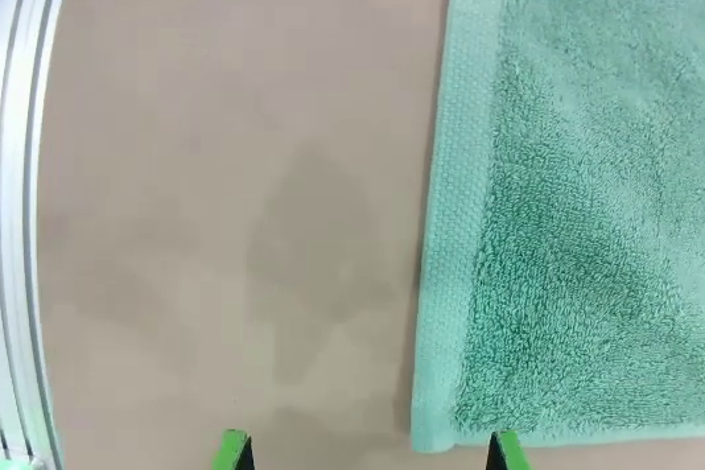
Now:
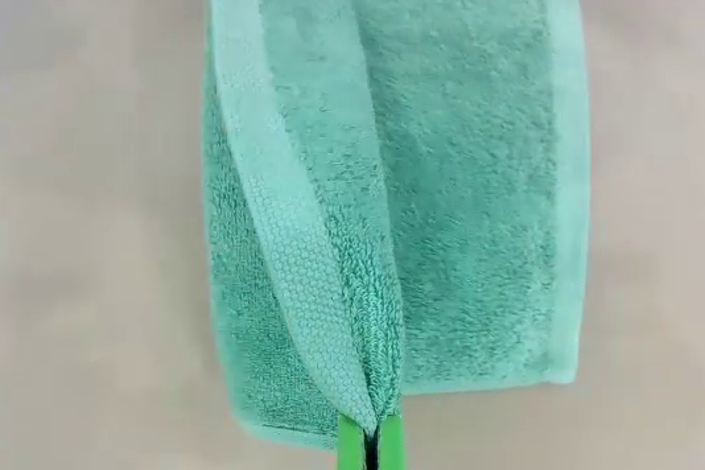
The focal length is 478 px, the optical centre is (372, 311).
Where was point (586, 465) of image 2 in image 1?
out of view
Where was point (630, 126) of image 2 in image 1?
out of view
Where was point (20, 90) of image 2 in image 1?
out of view
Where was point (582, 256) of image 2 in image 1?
out of view
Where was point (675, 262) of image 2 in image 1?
out of view
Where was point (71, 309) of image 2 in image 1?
[305, 330]
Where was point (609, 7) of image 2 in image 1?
out of view
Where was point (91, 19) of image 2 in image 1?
out of view
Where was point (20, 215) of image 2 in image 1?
[226, 162]
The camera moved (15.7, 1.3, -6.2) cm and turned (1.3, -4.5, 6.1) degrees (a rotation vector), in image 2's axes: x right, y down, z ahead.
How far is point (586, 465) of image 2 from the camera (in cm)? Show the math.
In image 1: out of view, so can't triangulate
Depth ≈ 26.0 cm
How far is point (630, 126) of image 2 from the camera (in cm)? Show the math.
In image 1: out of view, so can't triangulate
Depth ≈ 21.0 cm
